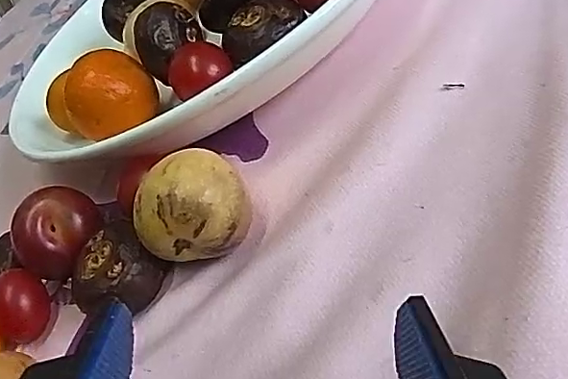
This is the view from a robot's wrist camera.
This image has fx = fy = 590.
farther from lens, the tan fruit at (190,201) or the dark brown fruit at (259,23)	The dark brown fruit.
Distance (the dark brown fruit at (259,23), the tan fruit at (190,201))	9.5 cm.
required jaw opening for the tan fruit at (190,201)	4.0 cm.
